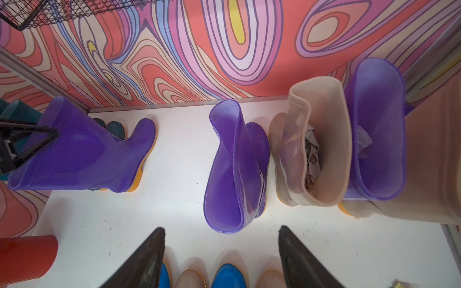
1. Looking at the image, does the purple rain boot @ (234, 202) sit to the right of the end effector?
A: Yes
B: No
A
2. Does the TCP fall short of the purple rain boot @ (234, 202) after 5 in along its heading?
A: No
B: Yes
A
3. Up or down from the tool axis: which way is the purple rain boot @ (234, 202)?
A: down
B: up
A
